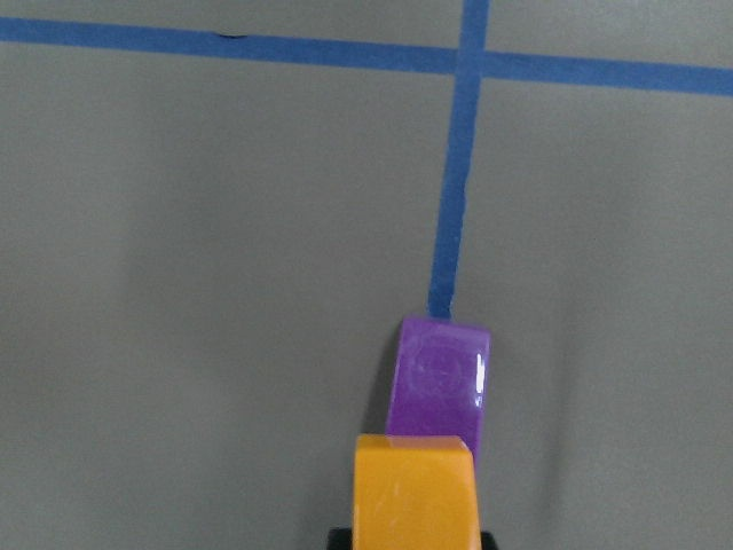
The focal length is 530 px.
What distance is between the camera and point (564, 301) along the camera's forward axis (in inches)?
7.94

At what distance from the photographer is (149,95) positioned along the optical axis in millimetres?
219

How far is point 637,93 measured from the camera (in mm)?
197

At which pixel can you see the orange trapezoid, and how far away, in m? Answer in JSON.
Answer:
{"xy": [412, 492], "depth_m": 0.136}

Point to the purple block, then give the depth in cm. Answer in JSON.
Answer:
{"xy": [441, 384], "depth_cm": 19.0}

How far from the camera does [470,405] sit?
0.19 metres

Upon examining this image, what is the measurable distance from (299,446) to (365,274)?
75mm

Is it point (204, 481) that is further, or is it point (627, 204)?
point (204, 481)

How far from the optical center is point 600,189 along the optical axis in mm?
199

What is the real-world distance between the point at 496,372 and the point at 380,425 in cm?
5.0

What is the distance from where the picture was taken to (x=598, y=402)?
0.20 metres

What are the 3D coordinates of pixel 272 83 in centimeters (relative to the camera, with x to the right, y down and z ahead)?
(-3.9, -7.6, 21.3)

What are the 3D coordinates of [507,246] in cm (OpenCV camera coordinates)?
(5.4, -1.0, 20.4)

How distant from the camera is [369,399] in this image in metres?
0.21

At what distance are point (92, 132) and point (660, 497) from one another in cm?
26.9

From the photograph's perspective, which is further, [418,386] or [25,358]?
[25,358]

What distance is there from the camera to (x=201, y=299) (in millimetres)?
218

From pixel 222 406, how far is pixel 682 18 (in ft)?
0.76
